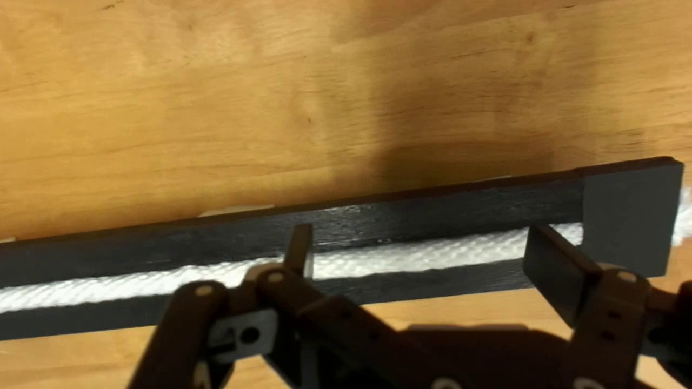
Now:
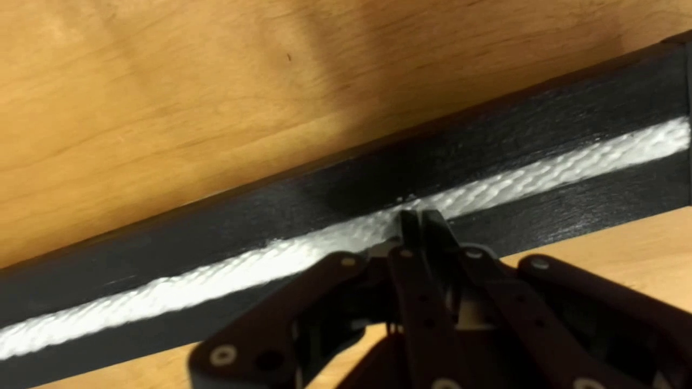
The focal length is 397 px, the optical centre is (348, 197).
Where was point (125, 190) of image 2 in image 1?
[157, 190]
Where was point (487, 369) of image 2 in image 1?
on the gripper
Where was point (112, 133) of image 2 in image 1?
[160, 146]
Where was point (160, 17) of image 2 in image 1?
[221, 73]
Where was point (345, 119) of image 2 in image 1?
[340, 172]
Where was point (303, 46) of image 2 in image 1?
[321, 115]
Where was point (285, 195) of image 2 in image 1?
[289, 223]
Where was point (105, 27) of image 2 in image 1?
[178, 70]
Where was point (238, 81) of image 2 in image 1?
[267, 129]
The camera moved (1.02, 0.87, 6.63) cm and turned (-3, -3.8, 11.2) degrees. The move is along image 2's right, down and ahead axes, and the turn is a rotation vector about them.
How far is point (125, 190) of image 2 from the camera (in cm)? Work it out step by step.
Match in image 1: (157, 190)
Lens distortion: small
Without the rotation = (157, 190) rotated by (3, 3.8, -11.2) degrees = (189, 203)
Parallax in x = 189 - 125 = 64 px
Pixels from centre = 189 - 348 = -159 px
Depth = (focal length × move right - pixels from centre × move ahead) / parallax = (397 × 1.02 - (-159) × 6.63) / 64 = (404.94 - (-1054.17)) / 64 = 1459.11 / 64 = 22.8 cm
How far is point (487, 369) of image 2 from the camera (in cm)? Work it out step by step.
Match in image 1: it moves with the camera, so can't triangulate
Estimated depth ≈ 8.3 cm
